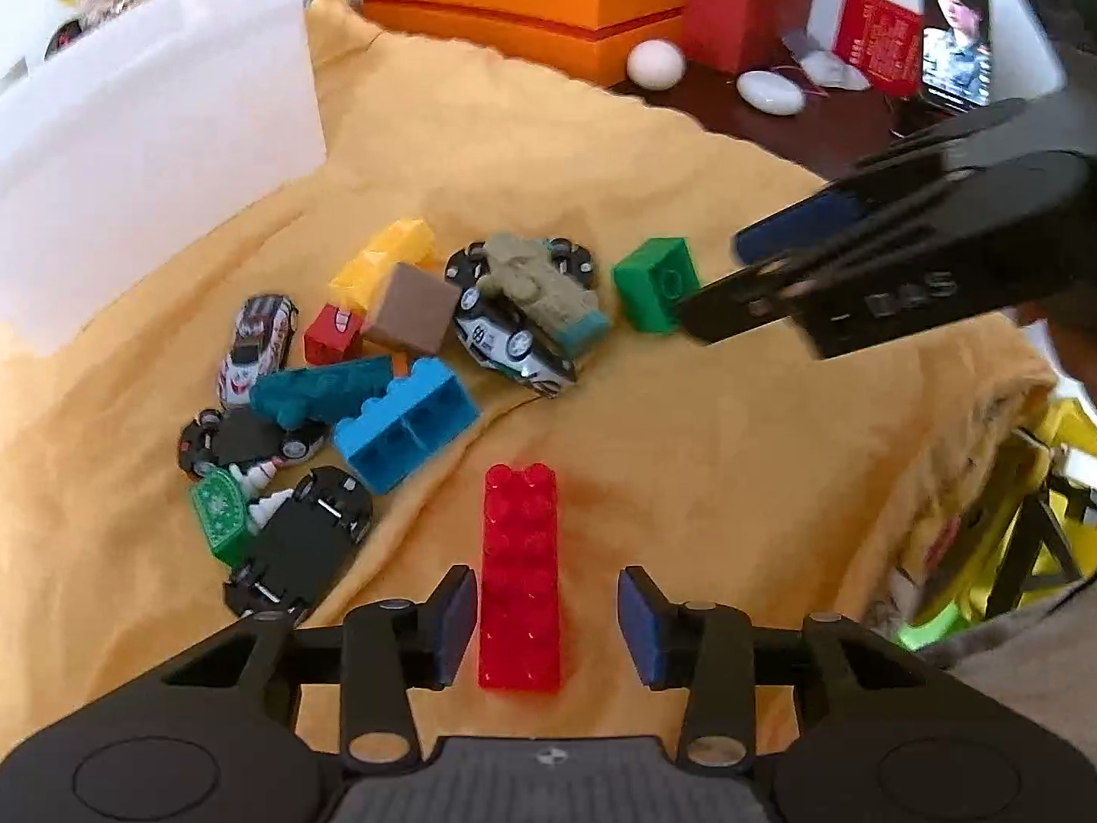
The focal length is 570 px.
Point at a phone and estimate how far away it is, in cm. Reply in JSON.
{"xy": [956, 68], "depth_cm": 28.5}
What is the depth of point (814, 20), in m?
0.423
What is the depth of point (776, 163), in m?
0.295
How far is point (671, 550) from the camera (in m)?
0.188
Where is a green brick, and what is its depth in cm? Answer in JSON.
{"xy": [654, 279], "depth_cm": 22.1}
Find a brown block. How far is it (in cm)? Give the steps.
Location: (413, 313)
Edges: (396, 349), (430, 274)
Size in the image = sqrt((430 - 396)**2 + (349 - 274)**2) = 82 px
Physical size ~ 3.3 cm
Depth = focal length * physical size / size in the image = 570 * 3.3 / 82 = 22.9 cm
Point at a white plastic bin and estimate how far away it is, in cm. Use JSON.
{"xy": [179, 113], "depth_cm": 22.0}
